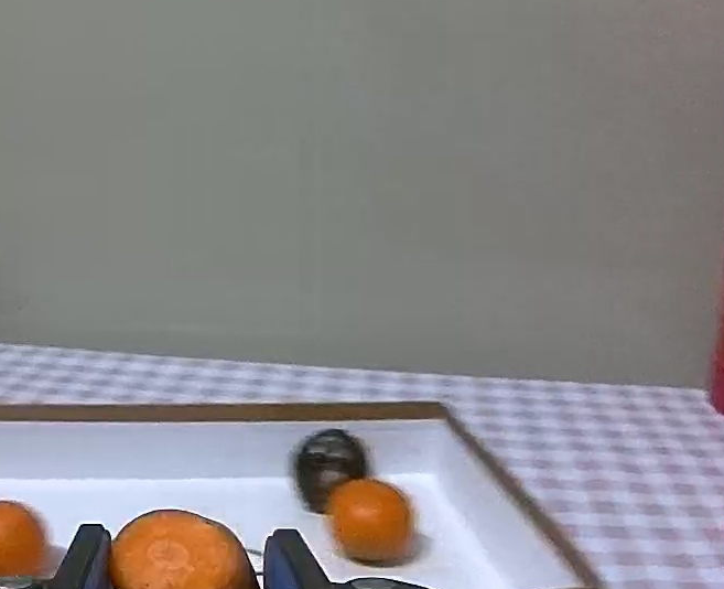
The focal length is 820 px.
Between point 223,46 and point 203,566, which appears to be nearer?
point 203,566

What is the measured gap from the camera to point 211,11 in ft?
2.274

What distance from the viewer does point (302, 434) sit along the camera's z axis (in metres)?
0.467

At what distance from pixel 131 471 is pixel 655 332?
48.6cm

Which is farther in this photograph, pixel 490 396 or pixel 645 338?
pixel 645 338

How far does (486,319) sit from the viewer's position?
726 millimetres

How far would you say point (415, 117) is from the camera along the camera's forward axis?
699 millimetres

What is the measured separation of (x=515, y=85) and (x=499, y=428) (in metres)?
0.295

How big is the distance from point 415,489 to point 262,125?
37.6 cm

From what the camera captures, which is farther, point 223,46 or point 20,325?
point 20,325

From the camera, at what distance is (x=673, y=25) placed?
0.666 metres

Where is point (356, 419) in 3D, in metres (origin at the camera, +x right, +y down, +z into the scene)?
(-0.003, 0.072, 0.475)

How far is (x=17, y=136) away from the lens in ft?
2.381

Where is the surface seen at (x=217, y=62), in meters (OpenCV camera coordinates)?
(-0.122, -0.207, 0.701)

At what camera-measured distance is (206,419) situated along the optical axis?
0.454 meters

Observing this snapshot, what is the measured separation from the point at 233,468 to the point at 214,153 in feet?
1.141

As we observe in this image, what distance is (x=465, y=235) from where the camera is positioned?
28.13 inches

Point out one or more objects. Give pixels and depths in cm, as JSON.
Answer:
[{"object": "pink-checked worktop", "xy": [631, 458], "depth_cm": 52.9}, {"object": "white tray", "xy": [504, 526], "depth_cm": 37.9}, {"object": "dark fruit", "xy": [327, 463], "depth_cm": 42.0}]
